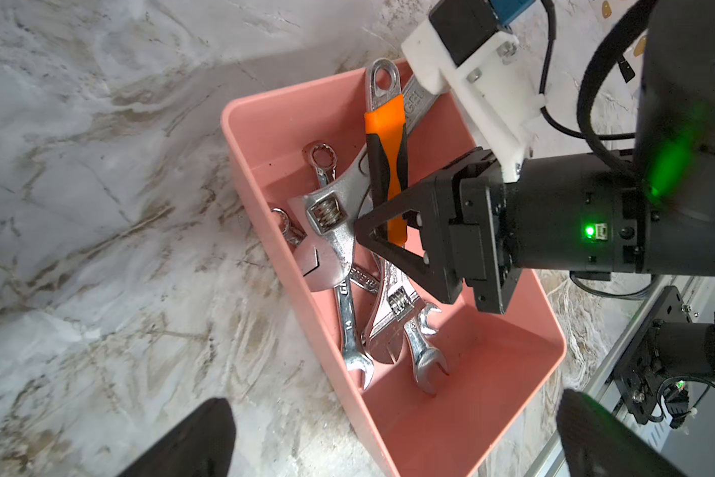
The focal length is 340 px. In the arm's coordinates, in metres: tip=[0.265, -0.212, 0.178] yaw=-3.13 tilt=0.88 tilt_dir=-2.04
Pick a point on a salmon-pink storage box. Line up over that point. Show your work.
Salmon-pink storage box: at (467, 402)
Going straight down, the gripper lands at: (281, 359)
Offset right in the image: about 0.127 m
Offset up in the image: about -0.030 m
Image right, in the arm's axes = (cos(yaw), sin(yaw)) = (cos(-3.13), sin(-3.13)) = (-1.000, -0.012)
Image up, in the arm's axes = (-sin(yaw), cos(yaw)) = (0.012, -1.000)
Move = offset right * image right + offset up * image up = 0.127 * (-1.000, -0.012) + (-0.030) * (0.012, -1.000) = (-0.127, 0.028) m
Goal = tip + move = (0.265, -0.212) + (-0.127, 0.028) = (0.138, -0.184) m
Distance to move = sqrt((-0.127)^2 + 0.028^2) = 0.130 m
Lined up already (within 0.02 m)? 0.130 >= 0.02, so no
